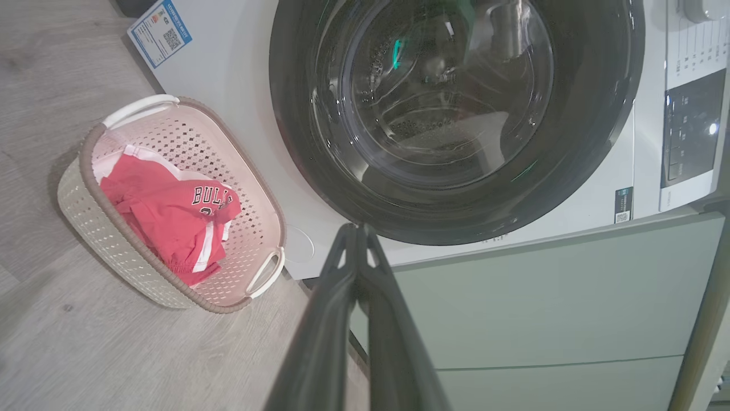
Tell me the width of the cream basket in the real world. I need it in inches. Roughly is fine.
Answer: 12
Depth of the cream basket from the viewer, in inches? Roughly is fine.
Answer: 17
